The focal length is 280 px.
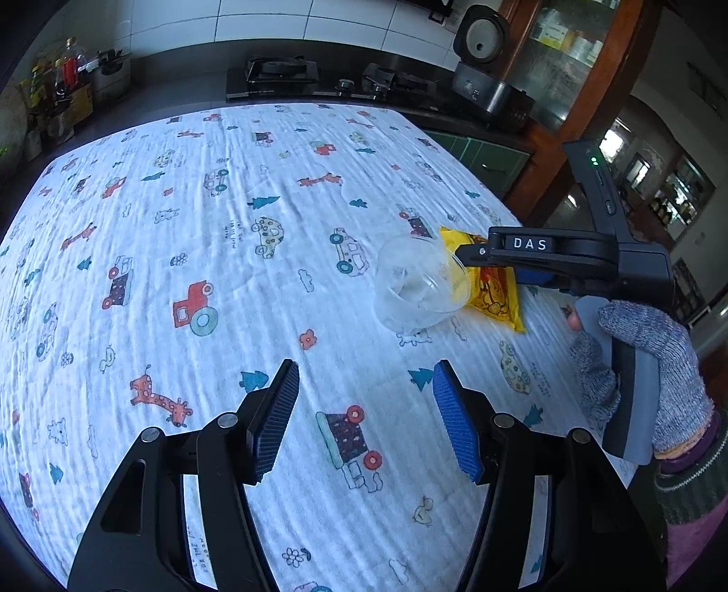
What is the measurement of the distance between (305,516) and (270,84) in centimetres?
82.7

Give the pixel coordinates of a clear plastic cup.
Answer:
[418, 291]

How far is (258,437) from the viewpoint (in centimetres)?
7.0

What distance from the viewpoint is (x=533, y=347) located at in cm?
22.6

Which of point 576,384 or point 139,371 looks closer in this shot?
point 139,371

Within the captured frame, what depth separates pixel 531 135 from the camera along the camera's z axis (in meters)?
0.91

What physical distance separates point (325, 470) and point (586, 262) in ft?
0.61

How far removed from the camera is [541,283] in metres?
0.23

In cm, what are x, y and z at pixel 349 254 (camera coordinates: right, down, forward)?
(-1.4, -3.3, 23.4)

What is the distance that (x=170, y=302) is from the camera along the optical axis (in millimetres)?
168

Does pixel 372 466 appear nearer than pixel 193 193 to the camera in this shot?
Yes

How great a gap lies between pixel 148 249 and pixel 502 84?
1056mm

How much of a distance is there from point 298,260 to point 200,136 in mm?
290

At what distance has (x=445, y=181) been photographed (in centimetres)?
37.0

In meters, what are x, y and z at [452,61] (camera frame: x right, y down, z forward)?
(0.403, -1.088, 0.931)

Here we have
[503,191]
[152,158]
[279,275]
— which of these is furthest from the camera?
[503,191]

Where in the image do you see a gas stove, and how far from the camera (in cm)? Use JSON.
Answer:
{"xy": [282, 77], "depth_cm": 57.9}

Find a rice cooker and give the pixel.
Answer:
[482, 59]

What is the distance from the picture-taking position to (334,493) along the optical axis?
0.13 m

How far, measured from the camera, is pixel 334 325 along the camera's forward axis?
19.2cm
